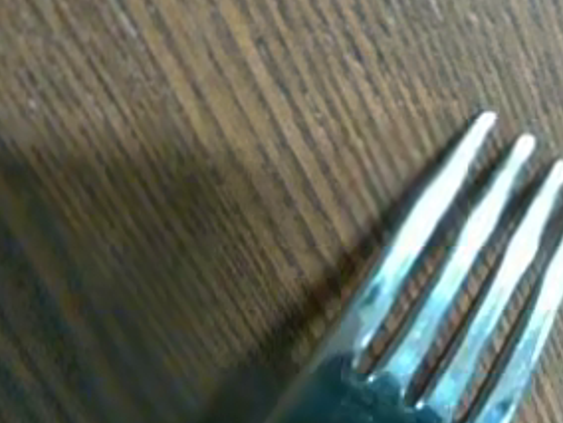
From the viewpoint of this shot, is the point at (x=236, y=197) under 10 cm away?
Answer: yes
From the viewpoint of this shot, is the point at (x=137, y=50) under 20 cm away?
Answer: yes
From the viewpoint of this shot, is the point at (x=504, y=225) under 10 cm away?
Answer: yes
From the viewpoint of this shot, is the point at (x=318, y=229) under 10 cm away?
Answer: yes
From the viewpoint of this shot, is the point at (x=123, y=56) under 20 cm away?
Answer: yes
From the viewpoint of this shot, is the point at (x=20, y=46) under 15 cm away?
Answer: yes
